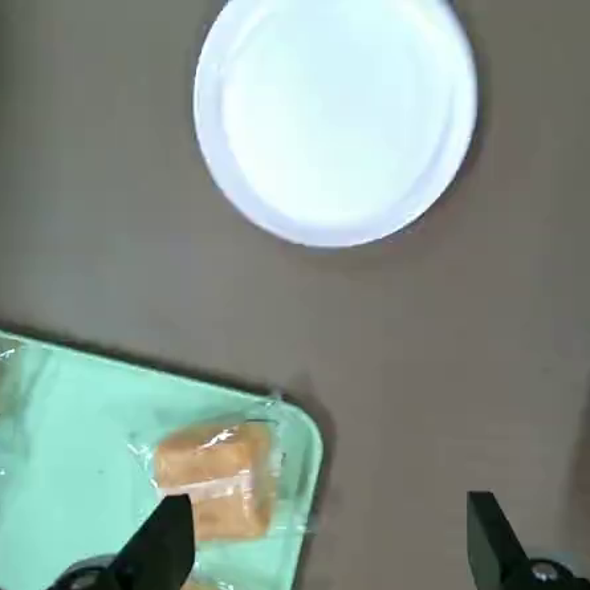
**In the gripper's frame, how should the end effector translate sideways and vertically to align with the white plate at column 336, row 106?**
0.4 inches left / 6.9 inches up.

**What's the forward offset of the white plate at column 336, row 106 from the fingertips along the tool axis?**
Approx. 8.3 inches.

